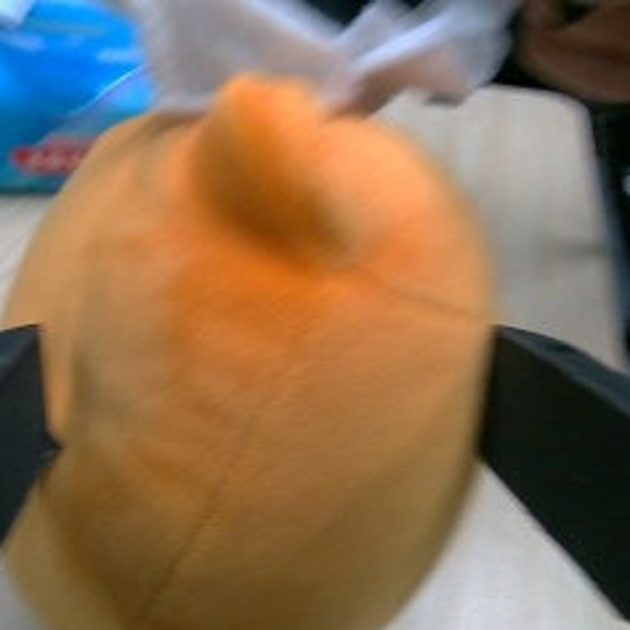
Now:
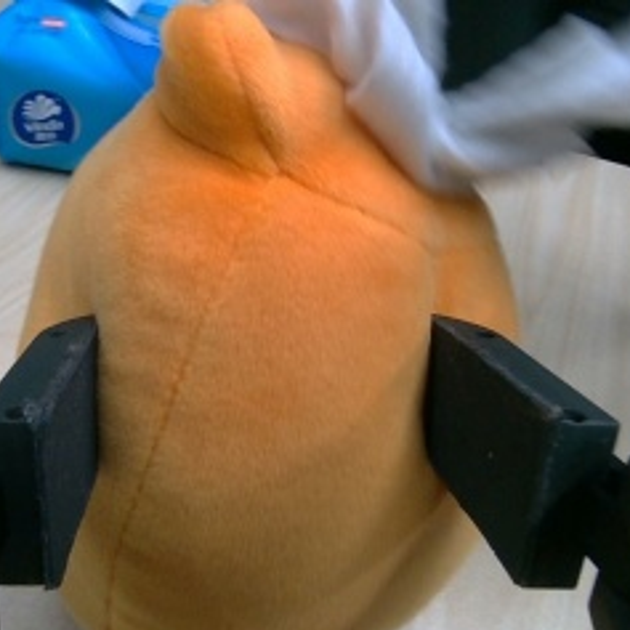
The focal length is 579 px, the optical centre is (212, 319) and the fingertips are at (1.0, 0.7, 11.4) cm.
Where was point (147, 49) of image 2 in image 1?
[40, 55]
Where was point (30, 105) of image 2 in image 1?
out of view
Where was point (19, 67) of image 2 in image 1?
out of view
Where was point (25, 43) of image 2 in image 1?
out of view
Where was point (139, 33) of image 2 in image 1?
[30, 40]
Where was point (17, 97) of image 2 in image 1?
out of view
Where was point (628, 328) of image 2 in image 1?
[551, 253]
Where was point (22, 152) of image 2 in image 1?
out of view
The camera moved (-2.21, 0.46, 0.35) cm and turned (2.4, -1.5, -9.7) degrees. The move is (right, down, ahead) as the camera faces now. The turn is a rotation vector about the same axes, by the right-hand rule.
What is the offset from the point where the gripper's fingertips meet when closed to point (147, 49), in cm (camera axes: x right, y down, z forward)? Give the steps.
In image 1: (40, 55)
Lens distortion: small
Corrected for the turn = (40, 55) rotated by (-2.4, 1.5, 9.7) degrees = (103, 62)
Parallax in x = 103 − 147 = -44 px
Pixels from centre = 103 − 212 = -109 px
Depth = (focal length × move right − pixels from centre × move ahead) ÷ parallax = (579 × (-2.21) − (-109) × 0.35) ÷ (-44) = (-1279.59 − (-38.15)) ÷ (-44) = -1241.44 ÷ (-44) = 28.2 cm
Right of the camera ≈ -3.2 cm
Down from the camera ≈ -13.3 cm
From the fingertips = (right, down, depth) − fingertips = (-3.2, -13.3, 28.2) − (1.0, 0.7, 11.4) = (-4.2, -14.0, 16.8) cm
If I closed now, would that point be between the fingertips? no
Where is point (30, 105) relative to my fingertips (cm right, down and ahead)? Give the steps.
In image 1: out of view, so can't triangulate
Estimated depth ≈ 27.9 cm
Right of the camera = (x − centre x) × depth ÷ focal length = (30 − 212) × 27.9 ÷ 579 = -8.8 cm
Down from the camera = (y − centre y) × depth ÷ focal length = (105 − 319) × 27.9 ÷ 579 = -10.3 cm
From the fingertips = (right, down, depth) − fingertips = (-8.8, -10.3, 27.9) − (1.0, 0.7, 11.4) = (-9.8, -11.0, 16.5) cm
If I closed now, would that point be between the fingertips? no
